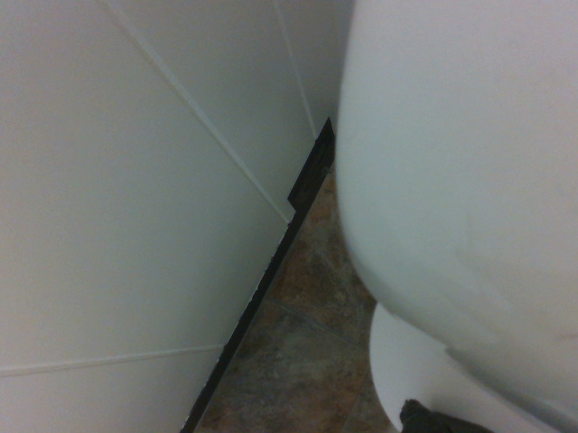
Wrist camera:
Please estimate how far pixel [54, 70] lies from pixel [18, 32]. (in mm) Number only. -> 27
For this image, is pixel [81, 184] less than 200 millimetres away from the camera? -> no
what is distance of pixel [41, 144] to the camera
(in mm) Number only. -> 251
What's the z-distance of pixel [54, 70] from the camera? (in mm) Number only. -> 239
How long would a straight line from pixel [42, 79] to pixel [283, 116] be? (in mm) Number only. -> 320
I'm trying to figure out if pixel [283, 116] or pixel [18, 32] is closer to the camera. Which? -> pixel [18, 32]
